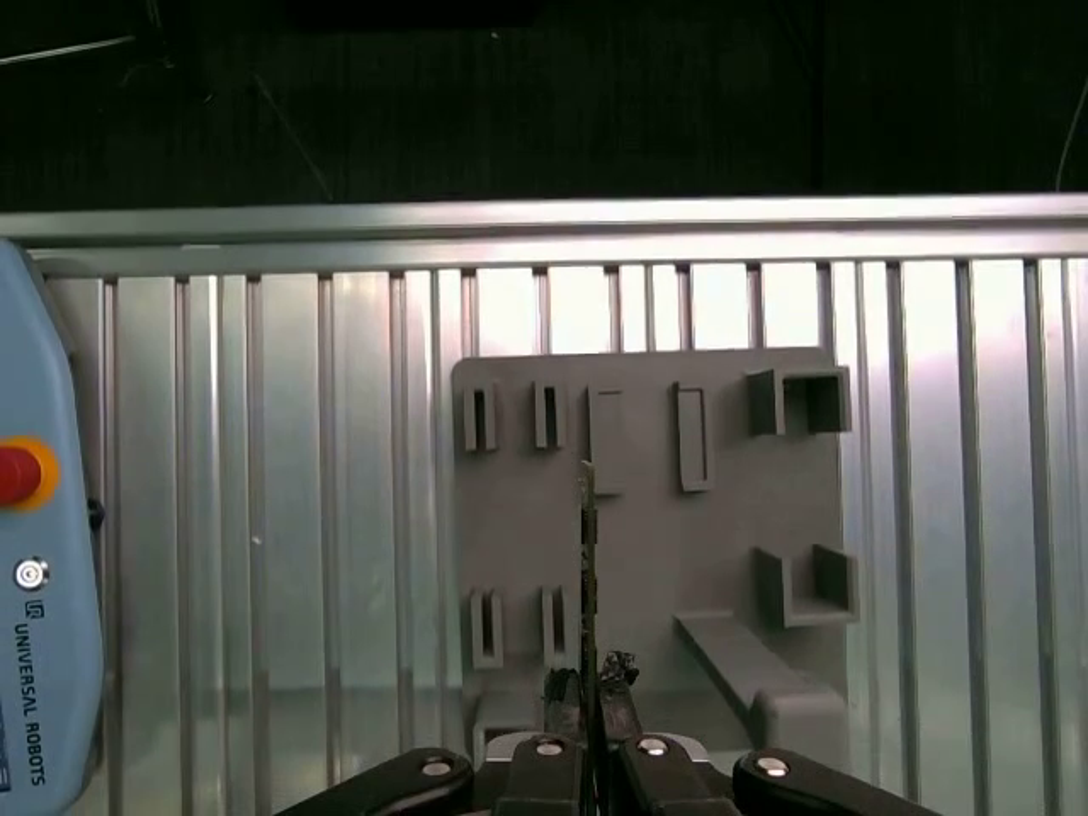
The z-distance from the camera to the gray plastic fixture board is 36.2 cm.
